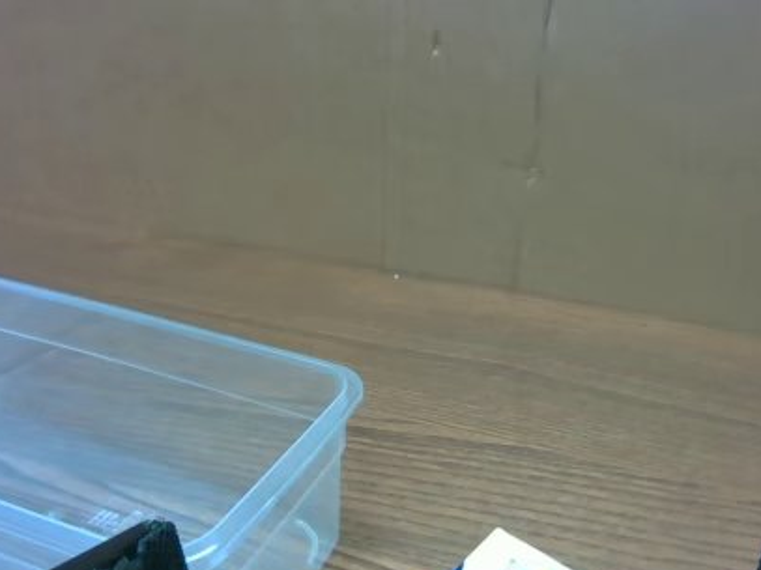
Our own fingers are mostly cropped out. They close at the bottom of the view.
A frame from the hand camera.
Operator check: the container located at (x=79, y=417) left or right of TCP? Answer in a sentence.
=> The container is positioned to the gripper's left.
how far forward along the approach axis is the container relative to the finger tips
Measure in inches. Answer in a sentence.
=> Along where the gripper points, the separation between its tips and the container is 9.8 in.
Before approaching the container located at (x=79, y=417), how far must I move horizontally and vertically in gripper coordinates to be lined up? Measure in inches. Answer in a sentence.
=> Aligning the claw with the container located at (x=79, y=417) in the tool frame takes 9.6 in to the left and 5.3 in down.
